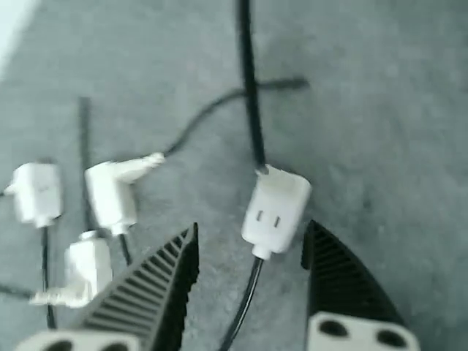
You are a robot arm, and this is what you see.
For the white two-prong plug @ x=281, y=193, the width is 1.3 in.
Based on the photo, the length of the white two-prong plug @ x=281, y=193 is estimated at 2.2 in.
